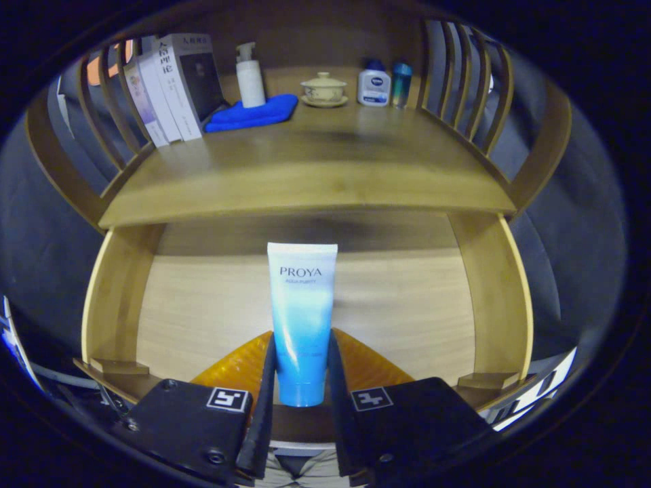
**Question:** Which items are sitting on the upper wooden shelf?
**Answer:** Books, a pump bottle, a blue cloth, a lidded cup and two other bottles

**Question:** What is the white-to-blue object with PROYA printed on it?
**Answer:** A squeeze tube

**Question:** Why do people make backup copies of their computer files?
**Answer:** They make backups so the files can be recovered if the originals are lost or damaged.

**Question:** Quick one: the spot at pixel (291,311) or the spot at pixel (466,247), which is farther out from the camera?
**Answer:** the spot at pixel (466,247)

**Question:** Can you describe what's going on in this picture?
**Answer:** A gripper with dark jaws and black-and-white markers holds a tube in front of a wooden shelf unit. Several household items, including books and toiletries, stand on the upper shelf. The view is through a round, wide-angle lens with dark edges.

